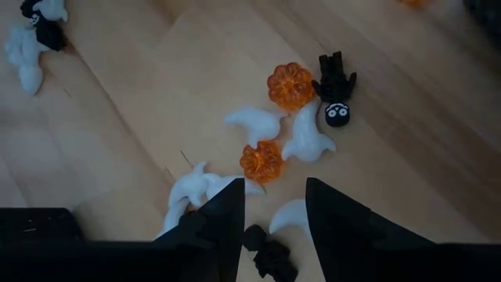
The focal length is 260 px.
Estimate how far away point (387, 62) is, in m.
0.12
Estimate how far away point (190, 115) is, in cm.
16.2
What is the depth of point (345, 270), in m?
0.07
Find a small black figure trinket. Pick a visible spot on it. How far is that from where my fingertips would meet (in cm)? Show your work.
Where the fingertips would meet: at (276, 185), depth ≈ 10.9 cm
Small black figure trinket: at (334, 87), depth ≈ 12.0 cm
Ahead = object depth - fingertip depth = 12.0 - 10.9 = 1.1 cm
Right of the fingertips ≈ 2.9 cm
Down from the fingertips ≈ -4.4 cm
Distance = √(ahead² + right² + down²) = √(1.1² + 2.9² + (-4.4)²) = 5.4 cm
